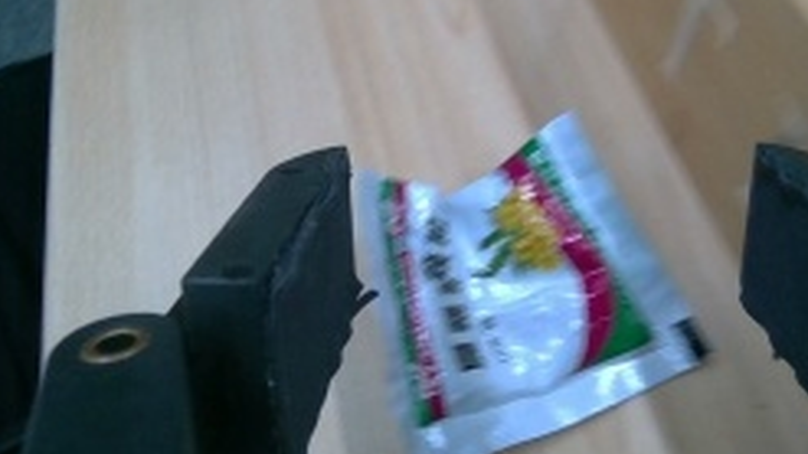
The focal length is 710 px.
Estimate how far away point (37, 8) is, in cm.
106.8
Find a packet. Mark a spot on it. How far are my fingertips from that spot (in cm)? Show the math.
Where the fingertips would meet: pixel (545, 185), depth ≈ 11.2 cm
Packet: pixel (534, 318), depth ≈ 17.0 cm
Forward = object depth - fingertip depth = 17.0 - 11.2 = 5.8 cm
Right of the fingertips ≈ 0.2 cm
Down from the fingertips ≈ 3.5 cm
Distance = sqrt(forward^2 + right^2 + down^2) = sqrt(5.8^2 + 0.2^2 + 3.5^2) = 6.8 cm
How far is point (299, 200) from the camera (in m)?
0.083
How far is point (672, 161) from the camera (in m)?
0.206
